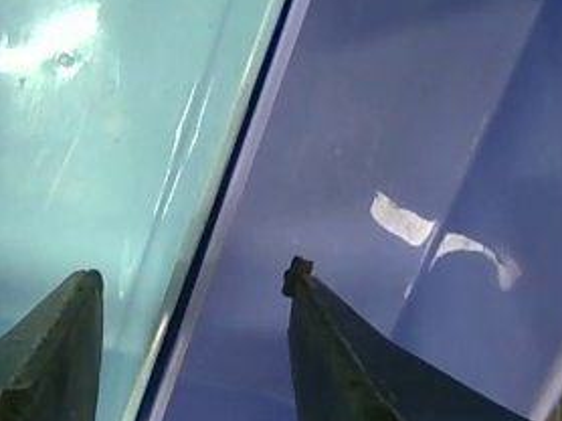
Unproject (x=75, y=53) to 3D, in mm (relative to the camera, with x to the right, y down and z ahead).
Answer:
(-51, -39, 192)

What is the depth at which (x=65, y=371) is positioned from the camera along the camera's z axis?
10.8 centimetres

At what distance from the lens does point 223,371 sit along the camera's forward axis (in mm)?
233

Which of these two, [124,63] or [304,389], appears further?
[124,63]

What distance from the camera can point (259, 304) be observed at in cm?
22.5

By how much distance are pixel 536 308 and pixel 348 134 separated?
0.209 feet

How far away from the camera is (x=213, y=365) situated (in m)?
0.232

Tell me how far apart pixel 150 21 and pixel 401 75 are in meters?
0.064

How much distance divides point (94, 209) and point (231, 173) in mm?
89

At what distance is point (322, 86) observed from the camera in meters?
0.200

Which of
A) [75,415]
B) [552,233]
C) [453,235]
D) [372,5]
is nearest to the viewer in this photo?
[75,415]

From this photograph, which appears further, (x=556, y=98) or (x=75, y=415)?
(x=556, y=98)

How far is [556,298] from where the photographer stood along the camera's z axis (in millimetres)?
164

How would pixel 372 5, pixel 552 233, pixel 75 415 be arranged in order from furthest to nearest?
pixel 372 5
pixel 552 233
pixel 75 415

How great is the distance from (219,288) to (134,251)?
1.02 inches

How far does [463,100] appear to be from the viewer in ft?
0.671

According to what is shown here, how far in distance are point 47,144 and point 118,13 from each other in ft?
0.131

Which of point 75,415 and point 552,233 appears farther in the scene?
point 552,233

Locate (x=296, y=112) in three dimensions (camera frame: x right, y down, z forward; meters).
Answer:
(0.004, -0.025, 0.202)

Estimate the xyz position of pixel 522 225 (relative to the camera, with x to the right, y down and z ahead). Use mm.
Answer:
(54, 3, 185)

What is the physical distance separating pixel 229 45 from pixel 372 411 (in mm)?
126

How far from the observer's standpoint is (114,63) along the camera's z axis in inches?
7.64

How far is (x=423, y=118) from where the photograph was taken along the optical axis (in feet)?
0.673
